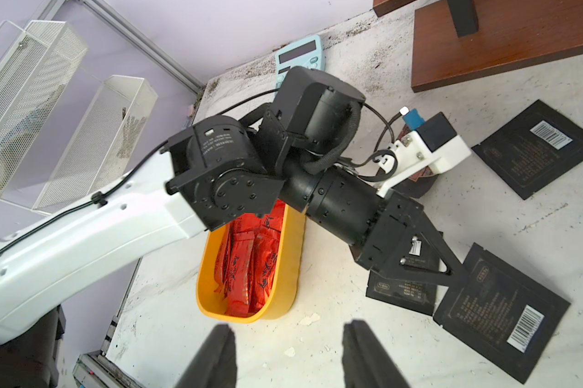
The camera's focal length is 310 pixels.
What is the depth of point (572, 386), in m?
0.251
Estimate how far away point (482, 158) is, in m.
0.366
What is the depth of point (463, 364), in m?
0.299
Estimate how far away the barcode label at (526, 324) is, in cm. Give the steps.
Real size: about 3.7 cm
Edges: (514, 347), (535, 310)
Size in the image = sqrt((535 - 514)^2 + (347 - 310)^2) = 43 px
Depth = focal length * real size / size in the image = 310 * 3.7 / 43 = 26.7 cm
